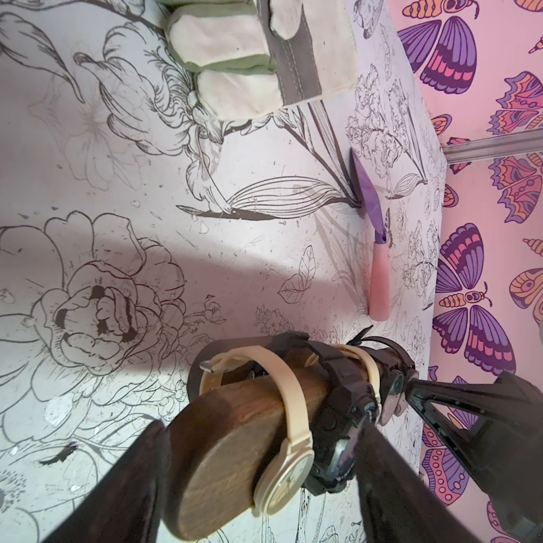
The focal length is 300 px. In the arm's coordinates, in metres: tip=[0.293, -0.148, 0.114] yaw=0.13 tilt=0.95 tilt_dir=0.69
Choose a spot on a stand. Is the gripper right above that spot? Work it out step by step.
Stand: pixel (234, 447)
Going straight down, the gripper lands at: (216, 414)
Offset right in the picture ≈ 0.005 m
Offset up in the picture ≈ -0.012 m
Picture right, in the arm's axes = (cos(yaw), sin(yaw)) = (cos(0.13), sin(0.13)) = (0.992, 0.130)
Picture up, in the arm's axes = (-sin(yaw), cos(yaw)) = (-0.130, 0.992)
Move = offset right × picture right + offset up × picture up = 0.005 × (0.992, 0.130) + (-0.012) × (-0.130, 0.992) = (0.007, -0.011) m
Goal = tip + move = (0.293, -0.148) + (0.007, -0.011) = (0.300, -0.159) m
Distance to move = √(0.007² + (-0.011)²) = 0.013 m
Lined up (within 0.02 m)? 0.013 < 0.02, so yes
